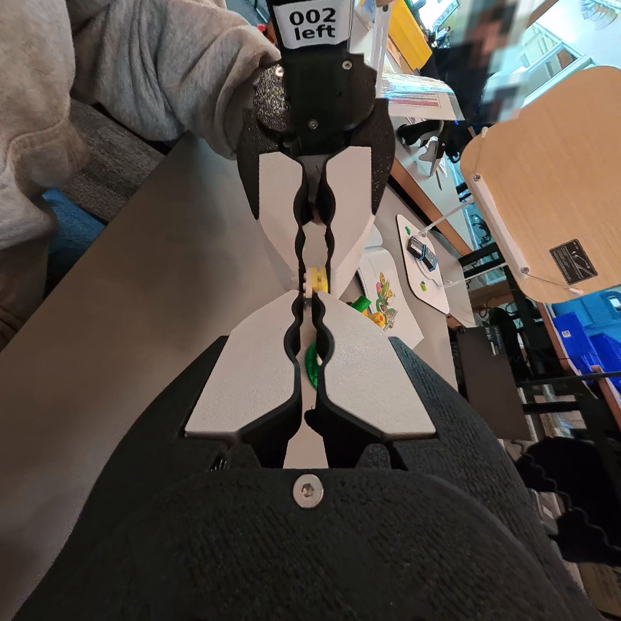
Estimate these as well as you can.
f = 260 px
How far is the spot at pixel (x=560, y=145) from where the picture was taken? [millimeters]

Approx. 436 mm.

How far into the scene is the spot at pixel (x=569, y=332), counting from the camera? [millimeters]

Approx. 1494 mm.

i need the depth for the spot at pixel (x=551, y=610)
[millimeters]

Approx. 37 mm.

